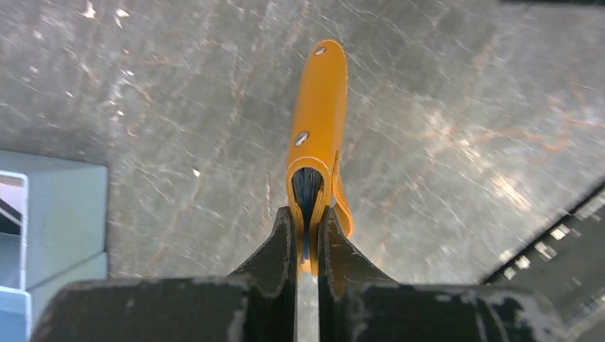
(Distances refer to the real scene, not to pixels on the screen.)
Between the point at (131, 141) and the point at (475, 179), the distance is 259 millimeters.
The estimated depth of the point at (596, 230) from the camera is 227 millimeters.
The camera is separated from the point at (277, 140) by 246 millimeters.
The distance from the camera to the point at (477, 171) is 231 millimeters.
